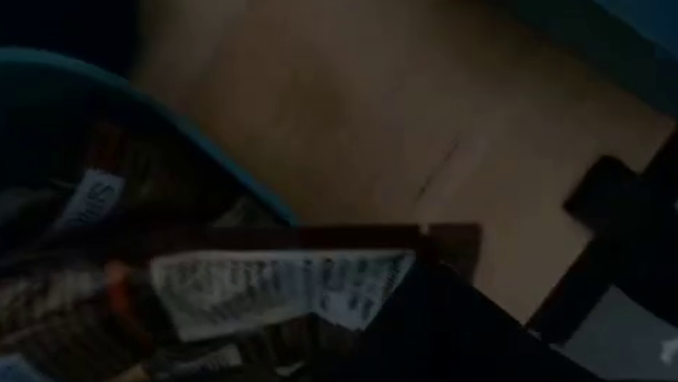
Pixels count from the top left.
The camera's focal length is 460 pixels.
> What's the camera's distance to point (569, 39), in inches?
Somewhere near 5.5 inches.
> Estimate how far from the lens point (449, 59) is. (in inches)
6.1 inches, roughly.
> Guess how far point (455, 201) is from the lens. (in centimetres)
16.7 centimetres.
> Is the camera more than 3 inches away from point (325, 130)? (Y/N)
Y.
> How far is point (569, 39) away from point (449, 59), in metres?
0.038 metres or so.
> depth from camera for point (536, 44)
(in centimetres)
Looks like 15.6 centimetres.
